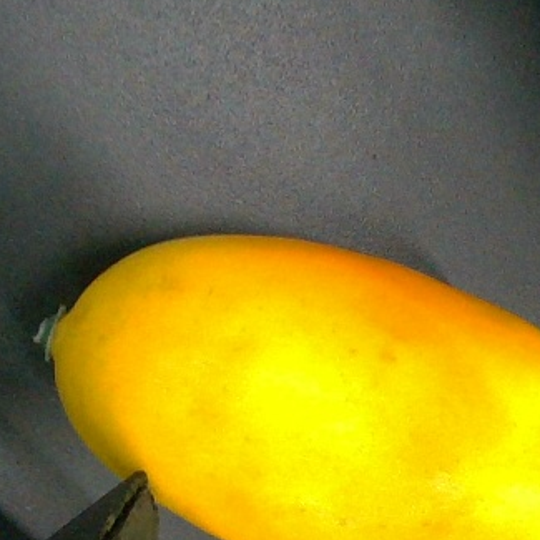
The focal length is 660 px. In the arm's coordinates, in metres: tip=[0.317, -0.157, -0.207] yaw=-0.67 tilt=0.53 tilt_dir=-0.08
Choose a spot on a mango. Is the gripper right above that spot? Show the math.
Mango: pixel (351, 404)
Where the gripper would land: (402, 482)
Error right in the image: about -0.006 m
Error up in the image: about 0.012 m
Image right, in the arm's axes = (cos(yaw), sin(yaw)) = (cos(-0.67), sin(-0.67)) = (0.784, -0.621)
Image up, in the arm's axes = (-sin(yaw), cos(yaw)) = (0.621, 0.784)
Move = error right * image right + error up * image up = -0.006 * (0.784, -0.621) + 0.012 * (0.621, 0.784) = (0.003, 0.013) m
Goal = tip + move = (0.317, -0.157) + (0.003, 0.013) = (0.320, -0.144) m
Distance to move = sqrt(0.003^2 + 0.013^2) = 0.013 m
Lined up (within 0.02 m)? 0.013 < 0.02, so yes
